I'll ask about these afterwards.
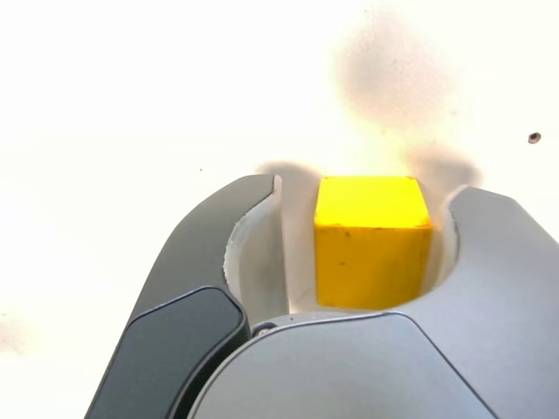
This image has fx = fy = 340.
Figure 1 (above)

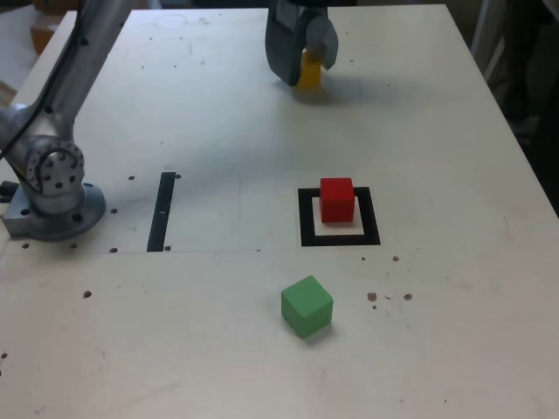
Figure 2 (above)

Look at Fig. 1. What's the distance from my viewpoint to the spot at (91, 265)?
206 millimetres
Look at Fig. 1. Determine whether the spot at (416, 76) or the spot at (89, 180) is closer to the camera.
The spot at (416, 76)
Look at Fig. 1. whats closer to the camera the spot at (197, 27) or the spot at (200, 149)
The spot at (197, 27)
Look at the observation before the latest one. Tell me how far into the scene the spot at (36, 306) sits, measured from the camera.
233 millimetres
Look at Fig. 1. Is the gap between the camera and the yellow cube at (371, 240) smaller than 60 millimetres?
No
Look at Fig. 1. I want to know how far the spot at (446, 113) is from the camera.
129 millimetres
